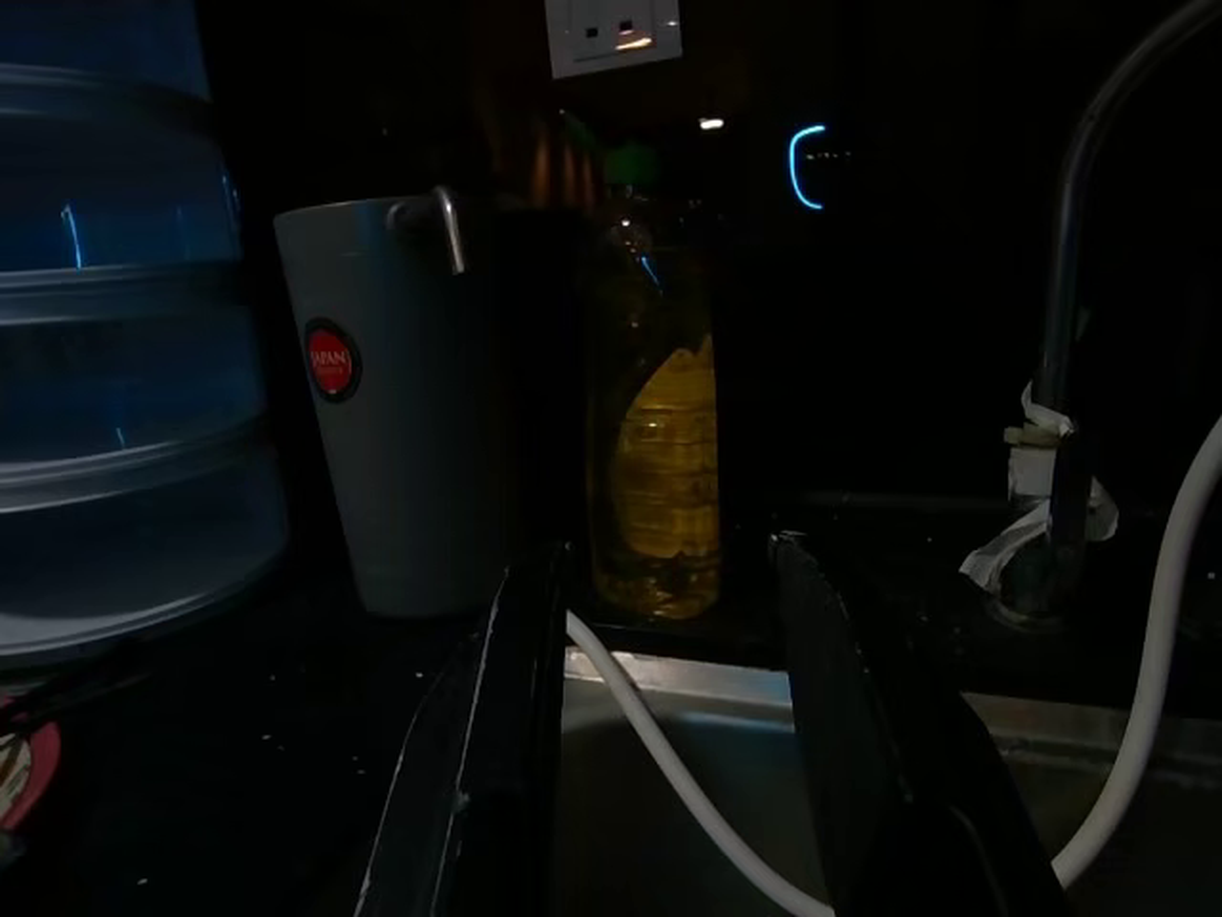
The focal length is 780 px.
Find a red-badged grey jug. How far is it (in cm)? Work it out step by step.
Location: (392, 300)
Opposite edges: (370, 201), (462, 609)
Size in the image = √((462 - 370)² + (609 - 201)²) = 418 px
Actual size ≈ 24.1 cm
Distance from the camera = focal length × actual size / size in the image = 780 × 24.1 / 418 = 45.0 cm
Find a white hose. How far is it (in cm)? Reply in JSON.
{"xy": [1100, 816], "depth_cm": 34.5}
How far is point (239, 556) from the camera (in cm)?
54.3
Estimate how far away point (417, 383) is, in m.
0.435
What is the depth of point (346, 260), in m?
0.421
